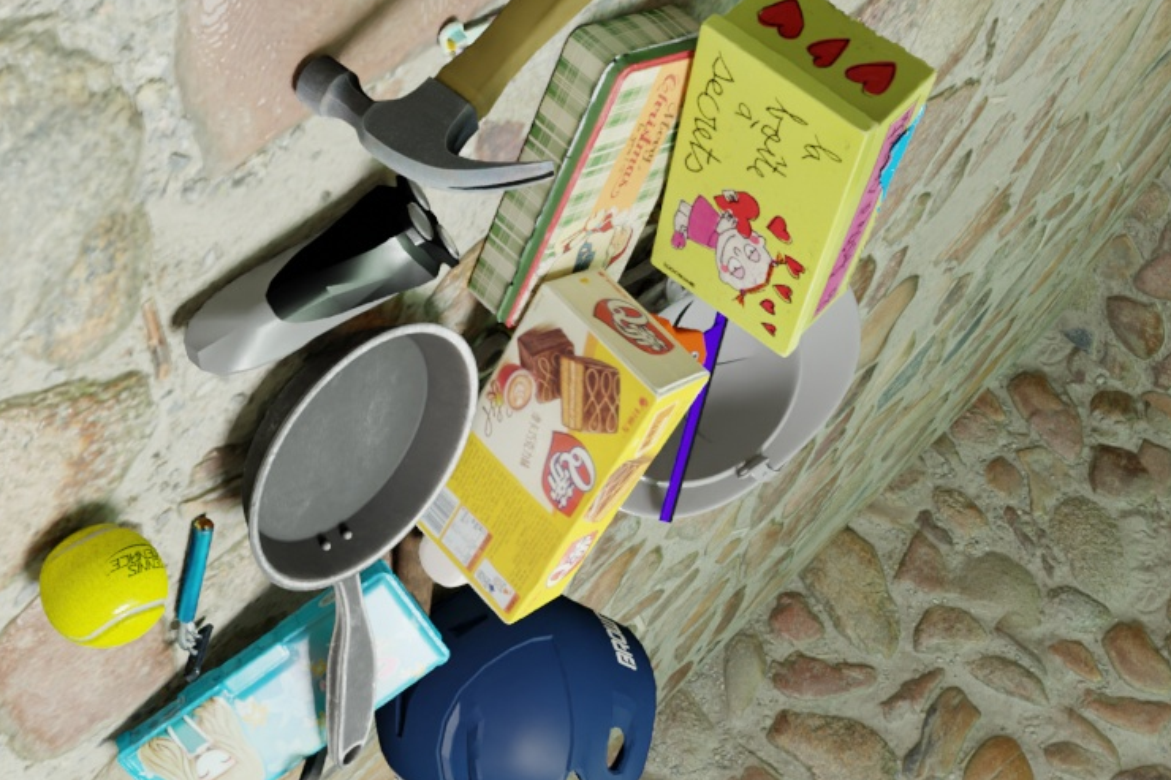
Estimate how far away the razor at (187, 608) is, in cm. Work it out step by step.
Edge pixels: (195, 518), (191, 682)
True size across the view ~ 10.4 cm
Size in the image = sqrt((195 - 191)**2 + (682 - 518)**2) = 164 px
Focal length ~ 1450 px
Depth = focal length * true size / size in the image = 1450 * 10.4 / 164 = 92.0 cm
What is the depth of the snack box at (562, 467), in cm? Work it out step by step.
Edge pixels: (638, 301), (454, 586)
True size across the view ~ 22.7 cm
Size in the image = sqrt((638 - 454)**2 + (586 - 301)**2) = 339 px
Depth = focal length * true size / size in the image = 1450 * 22.7 / 339 = 97.1 cm
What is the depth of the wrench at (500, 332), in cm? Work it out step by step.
Edge pixels: (473, 346), (667, 280)
True size across the view ~ 15.4 cm
Size in the image = sqrt((667 - 473)**2 + (346 - 280)**2) = 205 px
Depth = focal length * true size / size in the image = 1450 * 15.4 / 205 = 108.9 cm
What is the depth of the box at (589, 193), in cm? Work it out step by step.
Edge pixels: (640, 11), (511, 327)
True size across the view ~ 21.2 cm
Size in the image = sqrt((640 - 511)**2 + (327 - 11)**2) = 341 px
Depth = focal length * true size / size in the image = 1450 * 21.2 / 341 = 90.1 cm
